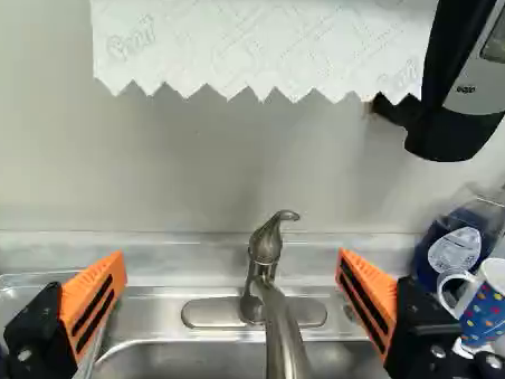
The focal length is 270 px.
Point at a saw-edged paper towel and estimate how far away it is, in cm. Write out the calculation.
Location: (293, 6)
Edge pixels: (91, 8), (435, 8)
Size in the image = 435 - 91 = 344 px
True size ≈ 20.0 cm
Depth = focal length × true size / size in the image = 270 × 20.0 / 344 = 15.7 cm
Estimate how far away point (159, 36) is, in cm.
15.1
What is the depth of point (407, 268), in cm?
54.4
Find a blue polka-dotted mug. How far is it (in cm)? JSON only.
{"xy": [504, 293], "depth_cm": 36.8}
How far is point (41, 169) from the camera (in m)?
0.42
